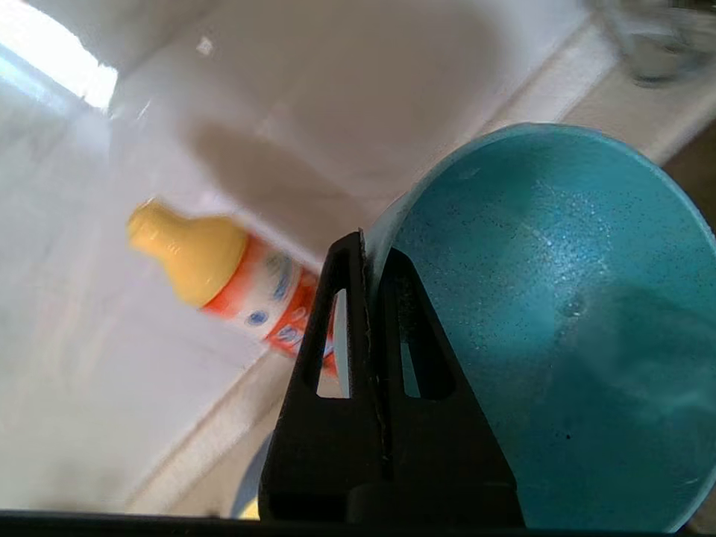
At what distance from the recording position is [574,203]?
0.16 meters

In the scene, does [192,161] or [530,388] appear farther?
[192,161]

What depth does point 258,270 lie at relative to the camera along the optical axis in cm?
28.6

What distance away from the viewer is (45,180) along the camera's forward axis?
0.34 metres

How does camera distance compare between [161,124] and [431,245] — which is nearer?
[431,245]

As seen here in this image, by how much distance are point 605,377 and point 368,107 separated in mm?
274

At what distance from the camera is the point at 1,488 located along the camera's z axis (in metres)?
0.49

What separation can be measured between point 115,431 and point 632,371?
1.652 ft

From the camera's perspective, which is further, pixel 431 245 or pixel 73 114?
pixel 73 114

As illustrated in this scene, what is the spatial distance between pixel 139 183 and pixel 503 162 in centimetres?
29.8

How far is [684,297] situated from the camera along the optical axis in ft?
0.50

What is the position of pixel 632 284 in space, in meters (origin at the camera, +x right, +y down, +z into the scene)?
(0.088, 0.005, 0.163)

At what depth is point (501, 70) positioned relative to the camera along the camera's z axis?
0.39 meters

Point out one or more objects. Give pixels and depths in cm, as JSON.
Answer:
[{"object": "orange detergent bottle", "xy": [226, 276], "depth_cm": 27.6}, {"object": "small teal-blue bowl", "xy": [570, 321], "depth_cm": 17.5}]

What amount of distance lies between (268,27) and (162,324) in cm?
27.4

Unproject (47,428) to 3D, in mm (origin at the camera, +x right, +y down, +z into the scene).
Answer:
(-323, 166, 467)

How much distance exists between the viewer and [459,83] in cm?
38.3

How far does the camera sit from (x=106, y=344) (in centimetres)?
43.2
